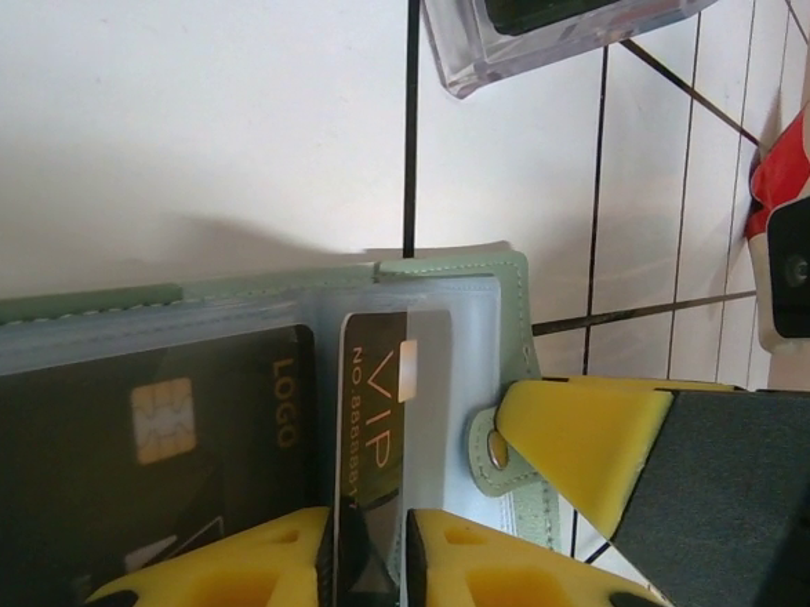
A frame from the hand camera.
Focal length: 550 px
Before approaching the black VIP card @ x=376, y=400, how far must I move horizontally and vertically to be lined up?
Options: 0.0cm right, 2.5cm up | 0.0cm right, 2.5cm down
0.0cm right, 2.5cm up
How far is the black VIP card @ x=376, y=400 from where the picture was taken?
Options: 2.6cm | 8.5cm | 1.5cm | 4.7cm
8.5cm
